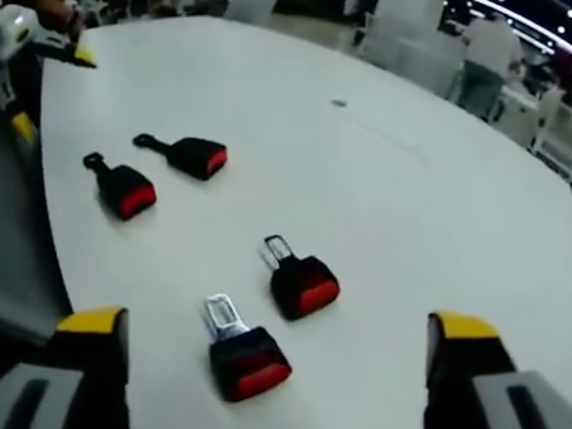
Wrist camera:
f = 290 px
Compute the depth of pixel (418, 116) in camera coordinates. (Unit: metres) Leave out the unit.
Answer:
0.704
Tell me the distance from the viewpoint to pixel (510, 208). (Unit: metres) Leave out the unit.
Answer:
0.456
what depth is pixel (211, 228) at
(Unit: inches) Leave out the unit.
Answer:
11.9
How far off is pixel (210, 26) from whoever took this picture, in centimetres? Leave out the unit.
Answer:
127.3
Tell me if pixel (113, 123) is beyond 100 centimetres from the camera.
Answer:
no
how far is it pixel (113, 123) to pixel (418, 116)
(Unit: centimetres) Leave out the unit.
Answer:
72.7
